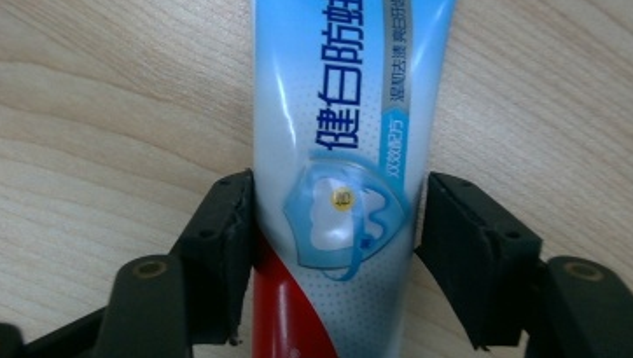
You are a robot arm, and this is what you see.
depth of the toothpaste tube at (348, 116)
Answer in meters. Roughly is fine.
~0.08 metres

Which is the more faraway one, the point at (270, 304) or the point at (514, 198)?
the point at (514, 198)

Is the point at (249, 34) in excess of 0.05 metres from the lens? Write 1 for yes and 0 for no.
1

how far is the toothpaste tube at (348, 116) from the point at (362, 309) in real life
Answer in meters. Roughly is fine.
~0.04 metres

Please tell me the depth of the point at (172, 206) as seen from the camera. Answer in meters. Roughly is fine.
~0.12 metres

